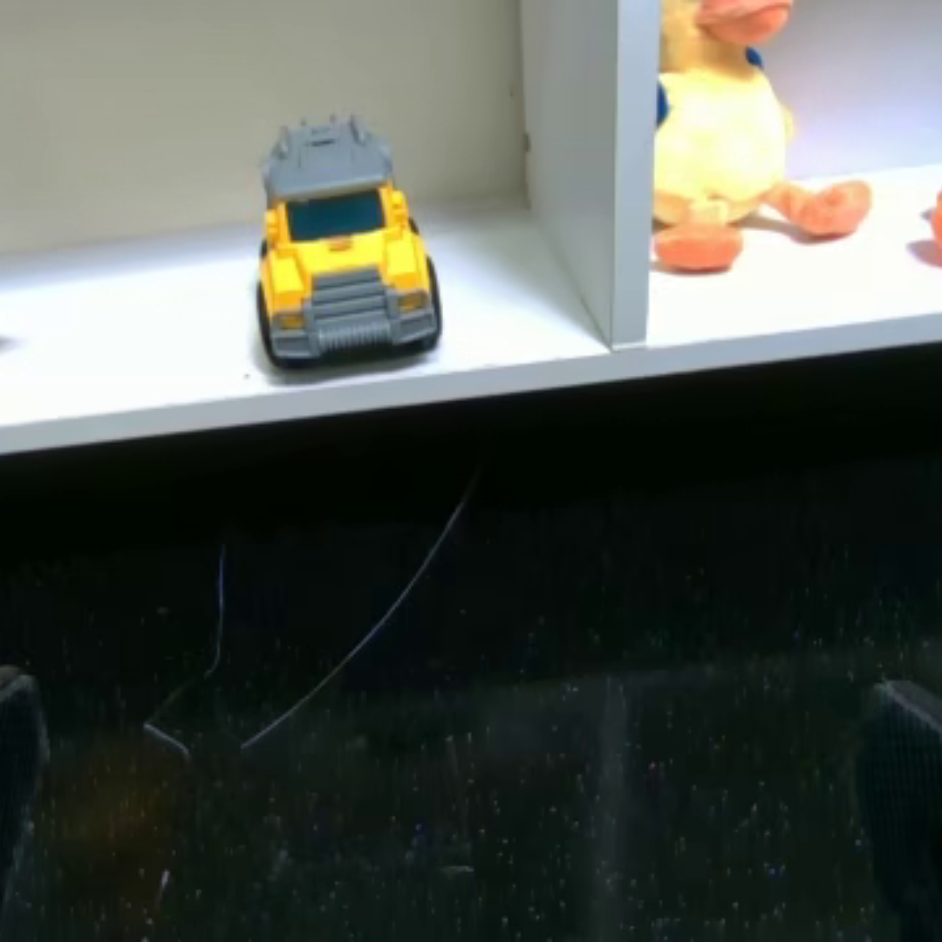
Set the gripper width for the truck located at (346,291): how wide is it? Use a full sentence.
The real width of the truck located at (346,291) is roughly 53 mm.

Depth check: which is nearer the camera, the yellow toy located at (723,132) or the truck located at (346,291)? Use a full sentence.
Comparing the yellow toy located at (723,132) and the truck located at (346,291), the smaller distance from the camera belongs to the truck.

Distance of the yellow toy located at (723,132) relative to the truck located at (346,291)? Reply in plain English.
Straight-line distance, the truck located at (346,291) to the yellow toy located at (723,132): 166 mm.

